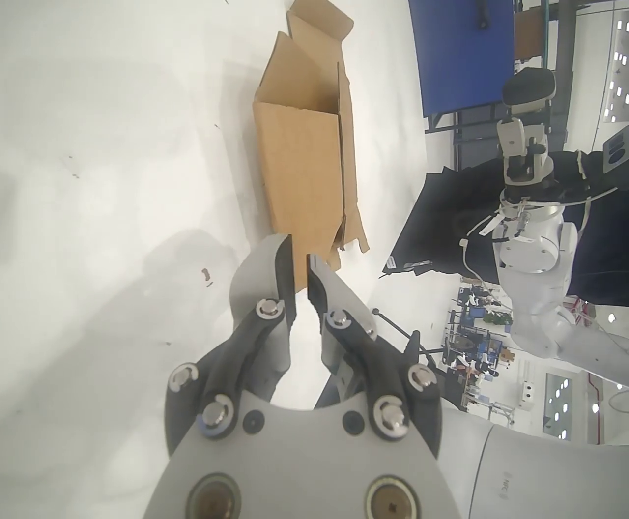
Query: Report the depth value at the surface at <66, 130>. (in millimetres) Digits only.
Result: 89
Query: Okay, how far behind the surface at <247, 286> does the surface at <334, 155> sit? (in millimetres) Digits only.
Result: 76
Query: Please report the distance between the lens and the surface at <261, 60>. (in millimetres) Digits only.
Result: 157
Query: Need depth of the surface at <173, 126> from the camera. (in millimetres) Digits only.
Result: 121
